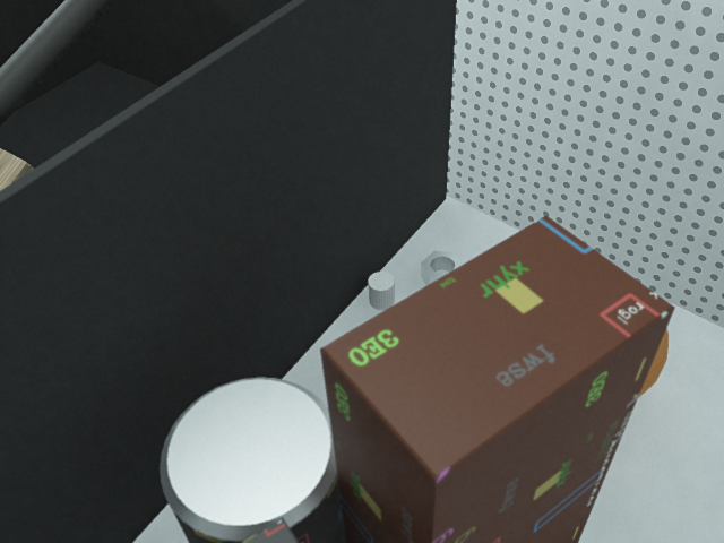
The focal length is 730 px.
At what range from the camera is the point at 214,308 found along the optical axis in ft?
1.18

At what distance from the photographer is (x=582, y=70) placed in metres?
0.77

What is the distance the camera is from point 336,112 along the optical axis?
0.38 meters

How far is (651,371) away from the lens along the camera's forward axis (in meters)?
0.39

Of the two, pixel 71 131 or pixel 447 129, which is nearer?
pixel 447 129

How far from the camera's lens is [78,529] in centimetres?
33.9

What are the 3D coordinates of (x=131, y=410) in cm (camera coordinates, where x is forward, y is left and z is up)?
(33.7, 10.7, -6.4)

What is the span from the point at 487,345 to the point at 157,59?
0.53 meters

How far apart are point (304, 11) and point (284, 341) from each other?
19.2 cm

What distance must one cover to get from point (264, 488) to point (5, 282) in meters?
0.12

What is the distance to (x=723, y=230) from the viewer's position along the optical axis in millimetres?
767

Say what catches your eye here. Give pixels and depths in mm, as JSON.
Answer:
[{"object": "can", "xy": [253, 464], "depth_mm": 289}, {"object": "cap", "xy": [381, 290], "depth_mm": 472}]

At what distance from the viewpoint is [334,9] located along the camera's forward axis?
34.5cm

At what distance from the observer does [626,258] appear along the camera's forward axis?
34.52 inches

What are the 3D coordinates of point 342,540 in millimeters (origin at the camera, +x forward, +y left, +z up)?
(326, 9, -121)

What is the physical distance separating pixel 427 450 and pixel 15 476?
0.18m

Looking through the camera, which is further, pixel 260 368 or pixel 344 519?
pixel 260 368

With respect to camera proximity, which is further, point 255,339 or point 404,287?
point 404,287
